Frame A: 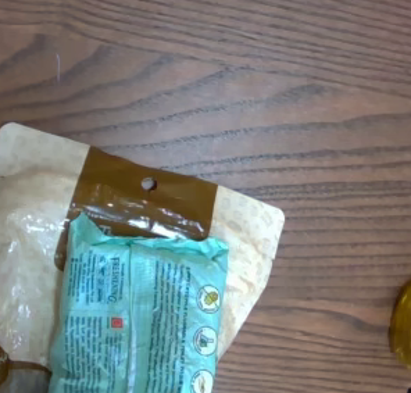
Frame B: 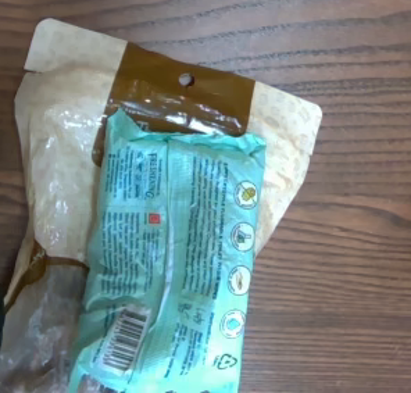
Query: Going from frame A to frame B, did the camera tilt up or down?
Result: Down
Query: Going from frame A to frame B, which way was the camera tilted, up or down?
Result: Down
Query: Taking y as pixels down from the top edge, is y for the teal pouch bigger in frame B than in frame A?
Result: No
